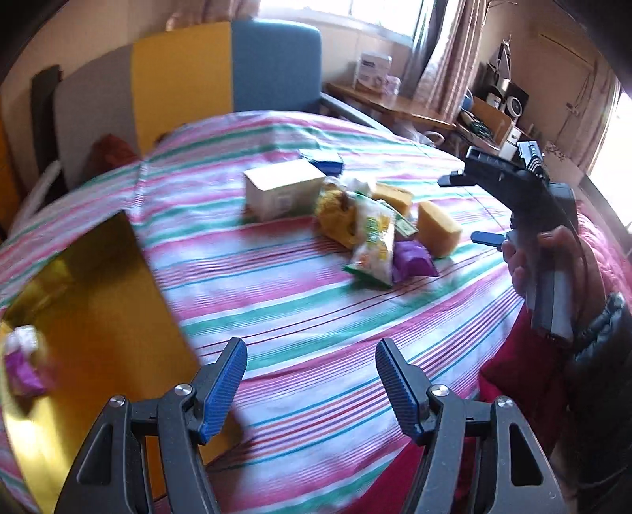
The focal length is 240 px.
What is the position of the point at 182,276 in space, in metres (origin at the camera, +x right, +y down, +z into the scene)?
(-0.142, 0.001, 0.242)

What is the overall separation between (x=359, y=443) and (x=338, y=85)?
4.607ft

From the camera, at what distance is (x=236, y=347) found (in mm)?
105

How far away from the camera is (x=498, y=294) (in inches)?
11.54

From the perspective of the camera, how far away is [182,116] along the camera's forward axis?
658 mm

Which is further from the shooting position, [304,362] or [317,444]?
[304,362]

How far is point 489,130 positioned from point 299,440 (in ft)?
7.504

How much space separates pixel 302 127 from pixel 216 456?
541 millimetres

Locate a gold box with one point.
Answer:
[98,316]

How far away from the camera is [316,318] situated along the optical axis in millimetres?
238

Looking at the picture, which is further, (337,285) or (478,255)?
(478,255)

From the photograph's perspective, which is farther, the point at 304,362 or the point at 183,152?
the point at 183,152

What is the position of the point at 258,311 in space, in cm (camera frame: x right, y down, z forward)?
(-5.2, 3.6, 23.3)

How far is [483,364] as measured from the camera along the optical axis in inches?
8.61

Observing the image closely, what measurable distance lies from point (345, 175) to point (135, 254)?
357mm

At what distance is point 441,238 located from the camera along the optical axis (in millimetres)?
290

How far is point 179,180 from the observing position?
0.343 meters

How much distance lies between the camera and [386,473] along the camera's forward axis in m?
0.148
